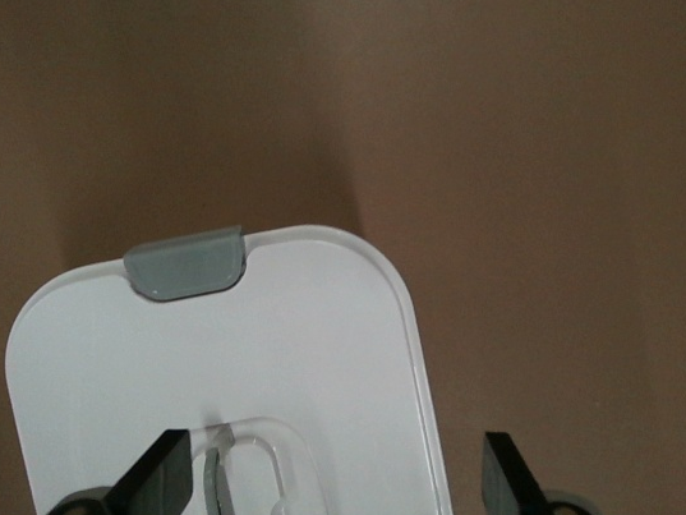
depth of the surface at (564, 224) = 16.7 inches
viewer distance to the surface at (179, 375) = 11.0 inches
less depth (the surface at (239, 505) vs the surface at (38, 146)) = The surface at (239, 505)
more distant of the surface at (254, 336) / the surface at (630, 464) = The surface at (630, 464)
the surface at (225, 33) depth (from camera) = 16.8 inches
